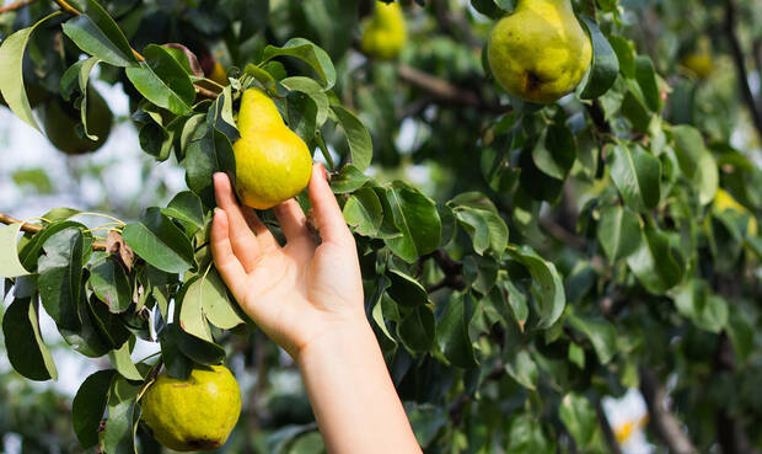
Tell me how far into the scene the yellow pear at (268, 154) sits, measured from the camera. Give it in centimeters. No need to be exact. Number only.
106

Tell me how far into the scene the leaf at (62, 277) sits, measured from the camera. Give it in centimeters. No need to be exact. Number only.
106

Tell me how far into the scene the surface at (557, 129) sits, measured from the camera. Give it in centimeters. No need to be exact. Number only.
138

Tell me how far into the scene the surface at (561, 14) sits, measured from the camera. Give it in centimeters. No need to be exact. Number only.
120

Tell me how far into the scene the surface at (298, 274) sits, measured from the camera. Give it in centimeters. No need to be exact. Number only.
114

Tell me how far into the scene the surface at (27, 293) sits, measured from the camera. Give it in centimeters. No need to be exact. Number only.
109

